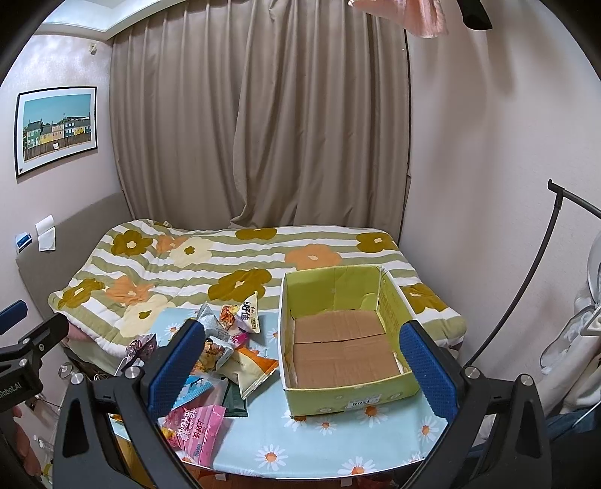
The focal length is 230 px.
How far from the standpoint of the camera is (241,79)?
3.701ft

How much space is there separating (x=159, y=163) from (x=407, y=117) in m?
1.82

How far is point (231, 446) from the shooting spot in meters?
0.29

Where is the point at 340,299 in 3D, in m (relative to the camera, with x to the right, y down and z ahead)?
(0.100, 0.110, 0.597)

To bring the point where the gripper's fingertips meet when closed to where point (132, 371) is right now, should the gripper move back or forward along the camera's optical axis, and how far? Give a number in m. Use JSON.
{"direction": "back", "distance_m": 0.065}

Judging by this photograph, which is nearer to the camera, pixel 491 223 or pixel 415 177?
pixel 491 223

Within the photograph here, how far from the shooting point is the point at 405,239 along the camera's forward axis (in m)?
1.50

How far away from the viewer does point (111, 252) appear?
1.07 metres

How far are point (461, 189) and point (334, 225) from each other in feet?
2.81

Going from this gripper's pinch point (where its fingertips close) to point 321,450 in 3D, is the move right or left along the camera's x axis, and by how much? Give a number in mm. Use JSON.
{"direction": "right", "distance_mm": 32}

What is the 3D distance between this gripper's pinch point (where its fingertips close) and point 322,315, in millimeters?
477

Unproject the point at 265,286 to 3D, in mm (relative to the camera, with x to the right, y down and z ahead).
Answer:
(-165, 126, 1018)

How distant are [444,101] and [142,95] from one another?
6.423 ft

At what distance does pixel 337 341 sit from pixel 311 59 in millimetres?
1542

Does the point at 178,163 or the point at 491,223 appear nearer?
the point at 491,223

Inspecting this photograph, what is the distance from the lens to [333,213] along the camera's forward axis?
5.343 ft

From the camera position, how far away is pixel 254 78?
1097 mm

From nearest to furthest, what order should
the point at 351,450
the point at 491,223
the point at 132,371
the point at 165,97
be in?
the point at 132,371 → the point at 351,450 → the point at 491,223 → the point at 165,97

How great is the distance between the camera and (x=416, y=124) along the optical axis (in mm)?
1151

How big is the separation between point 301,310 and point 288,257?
2.199ft

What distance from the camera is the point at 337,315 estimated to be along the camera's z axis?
0.59m

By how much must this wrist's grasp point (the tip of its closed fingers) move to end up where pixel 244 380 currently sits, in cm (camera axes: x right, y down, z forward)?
(-11.0, 19.2, 25.1)

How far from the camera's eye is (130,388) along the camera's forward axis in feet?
0.18

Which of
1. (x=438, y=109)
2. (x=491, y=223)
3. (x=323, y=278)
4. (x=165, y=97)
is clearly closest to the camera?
(x=323, y=278)

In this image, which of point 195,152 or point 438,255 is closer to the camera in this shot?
point 438,255

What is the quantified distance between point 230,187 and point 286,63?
3.157ft

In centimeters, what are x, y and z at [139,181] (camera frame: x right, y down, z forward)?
(-129.7, -60.8, 143.6)
